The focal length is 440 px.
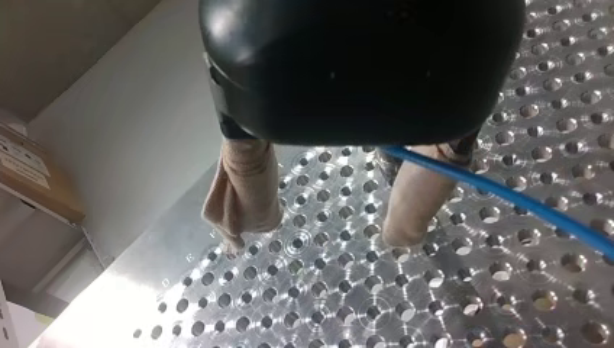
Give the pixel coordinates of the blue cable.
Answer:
(509, 197)

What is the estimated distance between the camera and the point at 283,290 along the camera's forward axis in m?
0.230

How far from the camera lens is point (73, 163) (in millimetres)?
1710

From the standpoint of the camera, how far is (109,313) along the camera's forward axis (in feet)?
0.890

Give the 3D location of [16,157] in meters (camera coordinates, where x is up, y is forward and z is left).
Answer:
(0.094, 1.369, 0.917)

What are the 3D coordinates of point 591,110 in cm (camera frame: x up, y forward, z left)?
(3.7, 21.3, -13.5)

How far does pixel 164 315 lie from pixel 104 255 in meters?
1.230

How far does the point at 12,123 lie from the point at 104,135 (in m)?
0.345

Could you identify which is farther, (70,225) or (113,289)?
(70,225)

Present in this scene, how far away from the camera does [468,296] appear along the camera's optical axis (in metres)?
0.190

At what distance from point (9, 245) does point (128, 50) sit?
113.8cm

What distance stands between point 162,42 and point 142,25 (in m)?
0.295

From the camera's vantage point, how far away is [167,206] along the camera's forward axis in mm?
1361

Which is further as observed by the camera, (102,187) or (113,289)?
(102,187)

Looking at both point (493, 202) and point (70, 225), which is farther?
point (70, 225)

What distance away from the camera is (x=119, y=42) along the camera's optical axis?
2155 mm

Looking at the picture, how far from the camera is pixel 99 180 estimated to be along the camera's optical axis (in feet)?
5.154

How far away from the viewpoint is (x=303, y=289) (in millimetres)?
225
